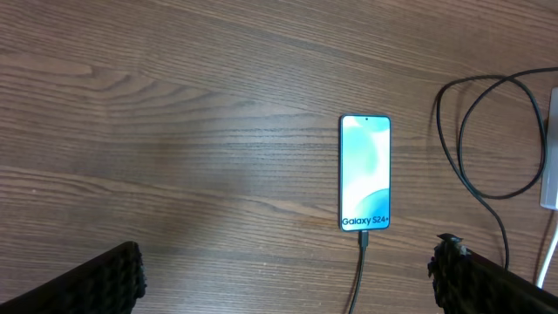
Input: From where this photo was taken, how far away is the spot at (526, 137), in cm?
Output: 46.7 cm
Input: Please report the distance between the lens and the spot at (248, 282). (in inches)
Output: 14.2 in
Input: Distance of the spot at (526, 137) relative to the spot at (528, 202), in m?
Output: 0.110 m
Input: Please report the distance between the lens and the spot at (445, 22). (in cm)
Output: 42.6 cm
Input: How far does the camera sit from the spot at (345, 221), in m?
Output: 0.384 m
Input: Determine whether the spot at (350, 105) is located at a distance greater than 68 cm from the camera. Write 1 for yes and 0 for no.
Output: 0
